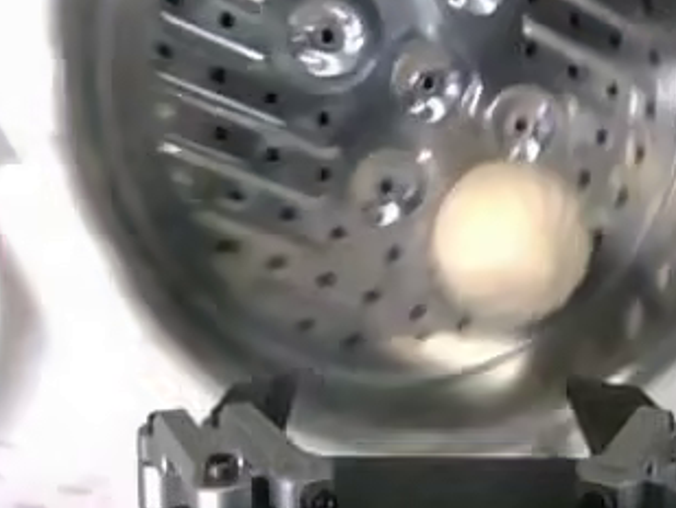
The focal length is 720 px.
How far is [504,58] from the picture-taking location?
343mm

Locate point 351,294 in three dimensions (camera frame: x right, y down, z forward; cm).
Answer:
(0.7, 2.0, 35.3)

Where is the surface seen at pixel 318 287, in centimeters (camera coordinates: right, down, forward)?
(-0.9, 1.6, 35.2)

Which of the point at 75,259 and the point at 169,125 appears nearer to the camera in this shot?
the point at 169,125

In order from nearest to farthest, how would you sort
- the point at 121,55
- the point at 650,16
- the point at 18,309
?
the point at 121,55 < the point at 650,16 < the point at 18,309

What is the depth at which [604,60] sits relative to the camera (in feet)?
1.157

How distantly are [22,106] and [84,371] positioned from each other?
0.173 m

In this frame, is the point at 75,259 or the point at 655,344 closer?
the point at 655,344

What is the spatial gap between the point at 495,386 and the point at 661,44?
0.644 feet

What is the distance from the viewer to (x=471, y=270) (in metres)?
0.330

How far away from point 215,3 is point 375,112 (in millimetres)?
87

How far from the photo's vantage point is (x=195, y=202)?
0.328 metres

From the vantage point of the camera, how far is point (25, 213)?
457mm

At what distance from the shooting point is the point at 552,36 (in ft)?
1.134

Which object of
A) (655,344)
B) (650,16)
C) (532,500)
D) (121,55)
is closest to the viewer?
(532,500)

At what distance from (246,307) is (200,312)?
0.039m

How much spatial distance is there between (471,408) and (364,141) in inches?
5.22

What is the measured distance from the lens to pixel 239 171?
33.3 cm

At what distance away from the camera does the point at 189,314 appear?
300 millimetres

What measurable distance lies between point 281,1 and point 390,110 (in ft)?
0.231

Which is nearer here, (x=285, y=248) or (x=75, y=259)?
(x=285, y=248)

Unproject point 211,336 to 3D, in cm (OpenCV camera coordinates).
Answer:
(-5.2, 3.4, 30.4)

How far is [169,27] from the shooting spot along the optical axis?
315 mm
